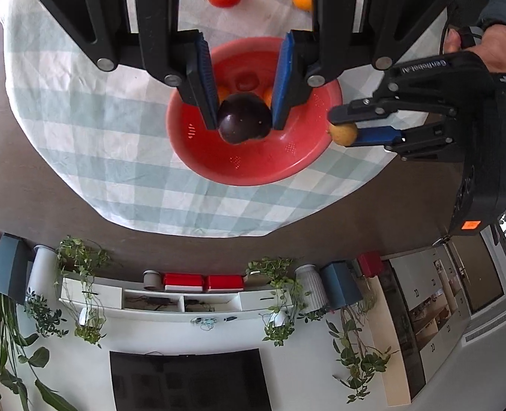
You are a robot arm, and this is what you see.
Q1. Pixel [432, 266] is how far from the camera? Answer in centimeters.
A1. 332.4 centimetres

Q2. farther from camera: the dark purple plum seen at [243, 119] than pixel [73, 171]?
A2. No

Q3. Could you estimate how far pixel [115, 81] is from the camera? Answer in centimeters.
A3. 20.3 centimetres

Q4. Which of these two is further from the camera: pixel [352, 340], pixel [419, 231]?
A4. Pixel [419, 231]

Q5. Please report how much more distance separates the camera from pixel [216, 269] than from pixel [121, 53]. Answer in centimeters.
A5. 191.6 centimetres

